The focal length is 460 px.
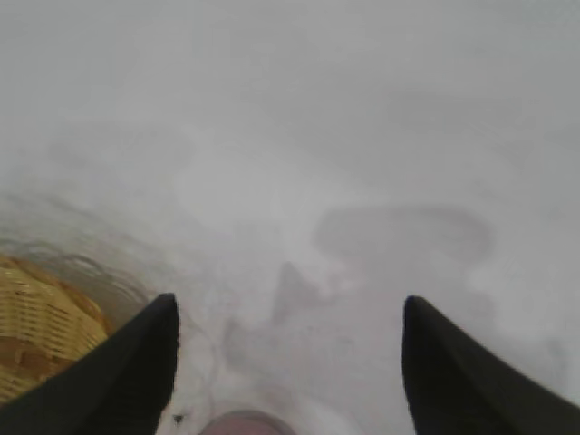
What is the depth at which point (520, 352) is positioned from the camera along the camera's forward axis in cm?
21.1

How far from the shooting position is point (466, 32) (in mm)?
244

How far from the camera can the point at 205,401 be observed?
9.39 inches

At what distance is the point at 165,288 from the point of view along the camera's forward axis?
254mm

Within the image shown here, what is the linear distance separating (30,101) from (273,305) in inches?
8.10

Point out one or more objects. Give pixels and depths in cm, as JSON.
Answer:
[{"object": "basket", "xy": [37, 326], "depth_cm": 25.7}, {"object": "peach", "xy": [246, 422], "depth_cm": 22.1}]

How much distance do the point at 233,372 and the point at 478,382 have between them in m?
0.177

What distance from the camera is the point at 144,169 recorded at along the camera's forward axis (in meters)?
0.271

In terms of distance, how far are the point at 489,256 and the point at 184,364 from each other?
0.162m

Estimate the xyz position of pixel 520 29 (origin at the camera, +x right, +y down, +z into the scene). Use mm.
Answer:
(116, -91, 238)

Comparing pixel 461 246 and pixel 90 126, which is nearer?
pixel 461 246

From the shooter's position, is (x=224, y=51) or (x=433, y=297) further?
(x=224, y=51)

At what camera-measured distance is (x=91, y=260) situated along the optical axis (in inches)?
10.51

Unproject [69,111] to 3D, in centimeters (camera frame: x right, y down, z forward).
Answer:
(-13.9, -5.9, 29.1)

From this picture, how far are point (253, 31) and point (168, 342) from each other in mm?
212

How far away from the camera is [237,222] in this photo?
0.825 ft

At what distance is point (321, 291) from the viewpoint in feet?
0.768
